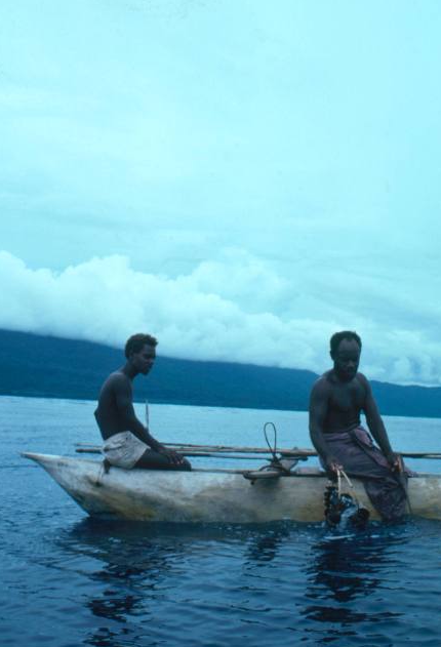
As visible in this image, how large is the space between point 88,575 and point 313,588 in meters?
2.02

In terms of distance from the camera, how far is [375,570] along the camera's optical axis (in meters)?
7.06

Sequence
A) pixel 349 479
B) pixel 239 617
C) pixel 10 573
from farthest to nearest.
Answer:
pixel 349 479 → pixel 10 573 → pixel 239 617

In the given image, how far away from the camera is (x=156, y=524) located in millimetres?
8624

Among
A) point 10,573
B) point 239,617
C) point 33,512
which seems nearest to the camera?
point 239,617

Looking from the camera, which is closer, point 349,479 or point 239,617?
point 239,617

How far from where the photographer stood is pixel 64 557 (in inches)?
298

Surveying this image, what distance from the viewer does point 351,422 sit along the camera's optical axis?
343 inches

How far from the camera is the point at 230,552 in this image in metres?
7.70

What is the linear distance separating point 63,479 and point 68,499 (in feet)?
13.2

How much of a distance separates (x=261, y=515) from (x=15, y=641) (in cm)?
390

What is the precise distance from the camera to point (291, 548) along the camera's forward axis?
7.83 metres

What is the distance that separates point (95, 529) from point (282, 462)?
2366 millimetres

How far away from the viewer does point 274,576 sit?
6.80 m

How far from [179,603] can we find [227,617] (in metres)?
0.50

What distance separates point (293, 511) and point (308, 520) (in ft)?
0.61

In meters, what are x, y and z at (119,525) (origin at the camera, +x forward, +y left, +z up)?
(8.82, 1.19, -2.38)

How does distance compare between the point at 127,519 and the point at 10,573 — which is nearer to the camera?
the point at 10,573

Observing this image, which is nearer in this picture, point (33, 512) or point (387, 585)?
point (387, 585)

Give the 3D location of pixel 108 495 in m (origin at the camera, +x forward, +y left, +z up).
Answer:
(8.74, 1.31, -2.01)

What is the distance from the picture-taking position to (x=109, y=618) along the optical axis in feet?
17.9

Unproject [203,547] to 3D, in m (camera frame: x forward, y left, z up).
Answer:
(7.91, 0.18, -2.36)

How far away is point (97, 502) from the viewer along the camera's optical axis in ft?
29.0
